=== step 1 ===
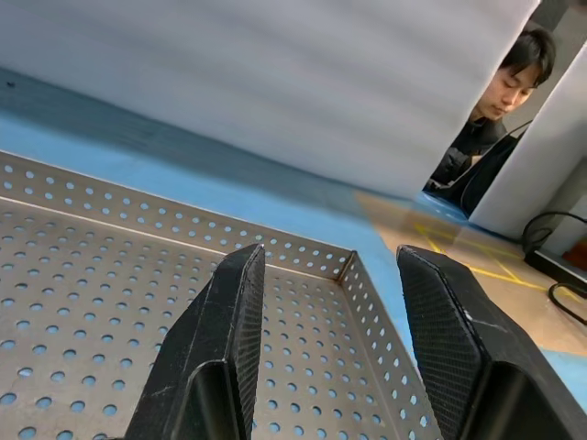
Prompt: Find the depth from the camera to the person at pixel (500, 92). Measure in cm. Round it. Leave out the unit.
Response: 109

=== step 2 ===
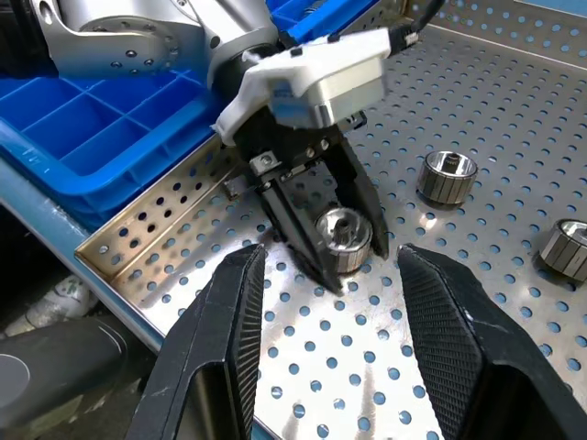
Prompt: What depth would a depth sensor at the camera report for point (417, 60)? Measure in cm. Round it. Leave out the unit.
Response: 34

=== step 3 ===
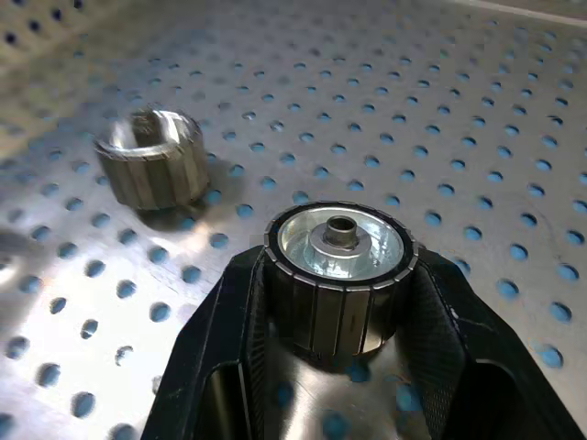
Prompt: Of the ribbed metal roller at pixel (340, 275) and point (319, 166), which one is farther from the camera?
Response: point (319, 166)

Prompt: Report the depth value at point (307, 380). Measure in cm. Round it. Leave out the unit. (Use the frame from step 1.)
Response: 25

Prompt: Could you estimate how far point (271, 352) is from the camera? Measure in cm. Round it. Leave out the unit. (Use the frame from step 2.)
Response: 20

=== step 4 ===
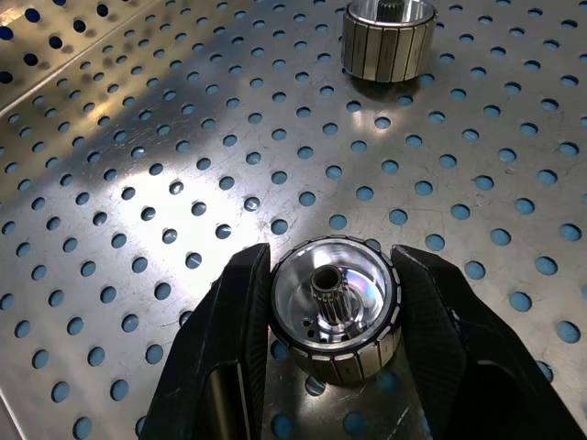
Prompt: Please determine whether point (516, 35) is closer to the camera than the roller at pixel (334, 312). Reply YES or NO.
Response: NO.

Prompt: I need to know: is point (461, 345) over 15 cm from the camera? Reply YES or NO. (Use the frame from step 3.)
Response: NO.

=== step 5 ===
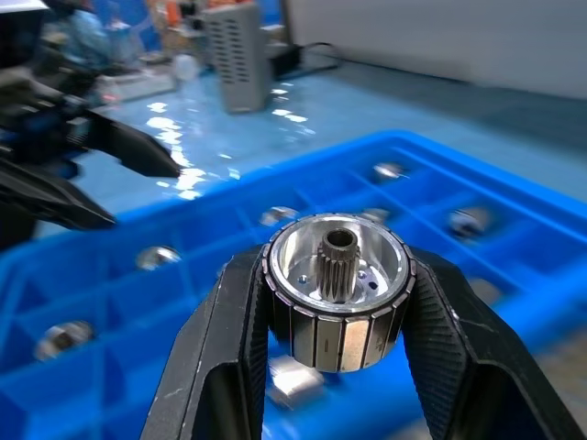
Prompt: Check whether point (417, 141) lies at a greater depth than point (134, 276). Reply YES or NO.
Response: YES.

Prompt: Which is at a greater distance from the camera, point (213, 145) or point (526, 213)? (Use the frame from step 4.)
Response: point (213, 145)

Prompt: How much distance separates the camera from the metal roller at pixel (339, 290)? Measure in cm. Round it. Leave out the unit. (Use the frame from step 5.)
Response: 8

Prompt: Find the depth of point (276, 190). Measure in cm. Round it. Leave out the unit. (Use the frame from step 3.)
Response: 14

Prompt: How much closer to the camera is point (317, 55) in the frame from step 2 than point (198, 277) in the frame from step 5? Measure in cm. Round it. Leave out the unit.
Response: 11

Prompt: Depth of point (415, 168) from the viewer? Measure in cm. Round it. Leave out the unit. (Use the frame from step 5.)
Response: 29

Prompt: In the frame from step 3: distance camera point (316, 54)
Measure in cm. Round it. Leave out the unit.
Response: 19

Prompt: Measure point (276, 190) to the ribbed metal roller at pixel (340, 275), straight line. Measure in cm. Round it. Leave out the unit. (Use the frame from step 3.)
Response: 6

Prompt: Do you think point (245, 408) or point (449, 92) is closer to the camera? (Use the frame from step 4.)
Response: point (245, 408)

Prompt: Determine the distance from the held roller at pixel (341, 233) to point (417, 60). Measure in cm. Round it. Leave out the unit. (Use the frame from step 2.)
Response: 22

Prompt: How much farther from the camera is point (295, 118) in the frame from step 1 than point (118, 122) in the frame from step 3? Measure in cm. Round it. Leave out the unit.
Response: 51

